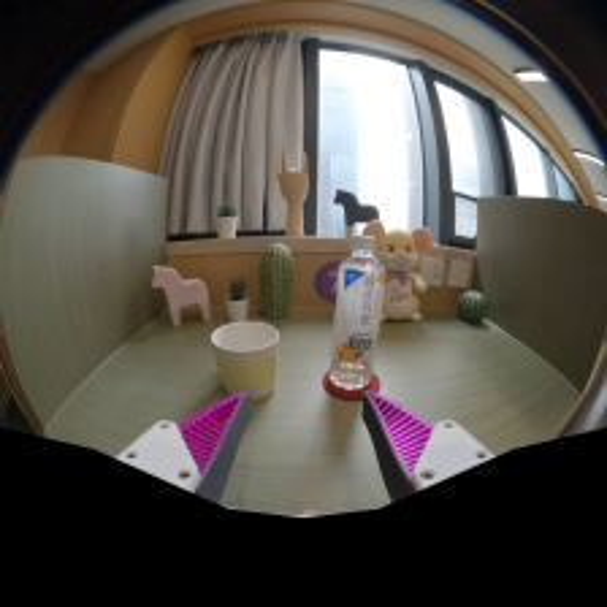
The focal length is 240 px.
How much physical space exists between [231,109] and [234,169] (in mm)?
330

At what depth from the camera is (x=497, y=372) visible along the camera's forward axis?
33.0 cm

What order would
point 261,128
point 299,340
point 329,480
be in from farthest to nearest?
point 261,128
point 299,340
point 329,480

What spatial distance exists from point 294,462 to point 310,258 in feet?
1.70

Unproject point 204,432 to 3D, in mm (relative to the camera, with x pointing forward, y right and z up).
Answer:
(93, -47, -61)

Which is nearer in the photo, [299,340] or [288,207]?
[299,340]

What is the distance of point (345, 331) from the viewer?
0.30 meters

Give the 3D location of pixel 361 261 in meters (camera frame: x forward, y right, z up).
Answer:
(0.280, 0.070, 0.050)

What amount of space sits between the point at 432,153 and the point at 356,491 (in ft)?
5.05

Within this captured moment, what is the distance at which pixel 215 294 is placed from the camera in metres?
0.67

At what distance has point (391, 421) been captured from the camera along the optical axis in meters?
0.10

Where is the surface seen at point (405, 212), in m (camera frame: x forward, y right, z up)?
(1.225, 0.587, 0.524)

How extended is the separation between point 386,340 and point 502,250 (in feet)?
1.55

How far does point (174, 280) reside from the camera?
0.50m

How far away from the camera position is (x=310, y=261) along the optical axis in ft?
2.10

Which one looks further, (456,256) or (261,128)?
(261,128)

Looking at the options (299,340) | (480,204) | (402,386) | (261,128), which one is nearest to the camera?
(402,386)

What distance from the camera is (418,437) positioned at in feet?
0.28

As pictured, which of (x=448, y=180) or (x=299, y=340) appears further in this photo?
(x=448, y=180)

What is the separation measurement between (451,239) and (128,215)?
1.47 metres

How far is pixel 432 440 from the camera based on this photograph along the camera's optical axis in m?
0.08

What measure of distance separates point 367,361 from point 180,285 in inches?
17.71

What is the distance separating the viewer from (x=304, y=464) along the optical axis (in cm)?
20.8
